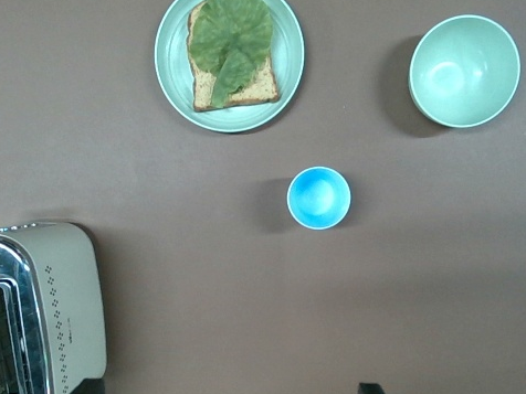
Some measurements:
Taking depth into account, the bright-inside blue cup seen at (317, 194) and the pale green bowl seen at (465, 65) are 259 millimetres apart.
